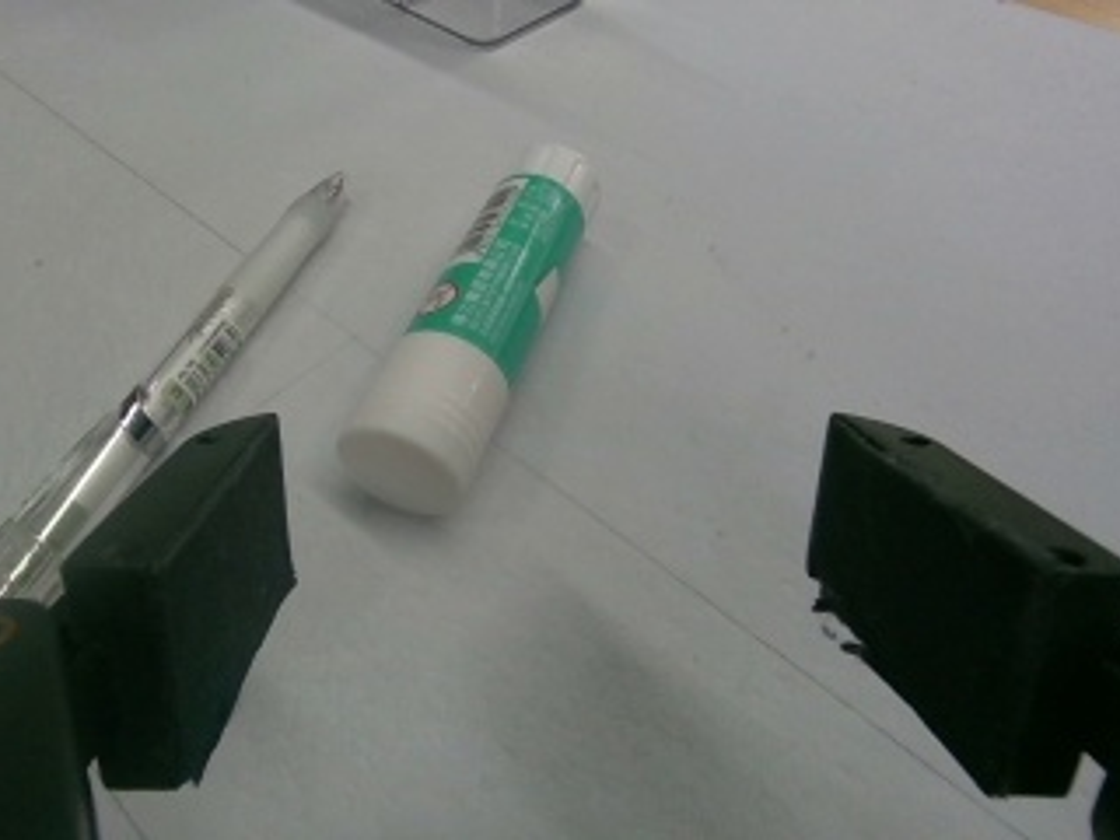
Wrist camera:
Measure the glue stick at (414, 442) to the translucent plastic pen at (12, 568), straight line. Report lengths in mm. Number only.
80
